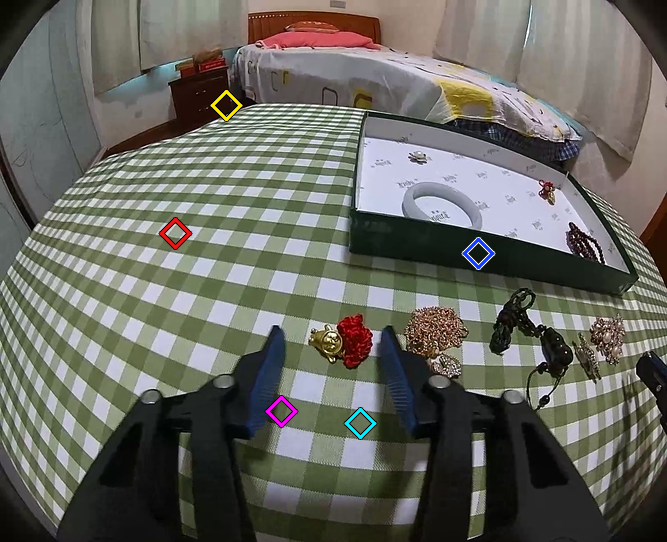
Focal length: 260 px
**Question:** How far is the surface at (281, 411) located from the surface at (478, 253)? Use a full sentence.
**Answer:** The Euclidean distance from the surface at (281, 411) to the surface at (478, 253) measures 14.6 centimeters.

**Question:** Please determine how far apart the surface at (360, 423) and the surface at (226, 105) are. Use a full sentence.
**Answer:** The actual distance between the surface at (360, 423) and the surface at (226, 105) is close to 216.3 centimeters.

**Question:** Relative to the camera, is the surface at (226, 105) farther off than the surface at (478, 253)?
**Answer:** yes

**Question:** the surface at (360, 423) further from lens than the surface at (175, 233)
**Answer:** no

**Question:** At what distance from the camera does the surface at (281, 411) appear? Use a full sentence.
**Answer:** By my estimate, the surface at (281, 411) is 10.4 centimeters from the camera.

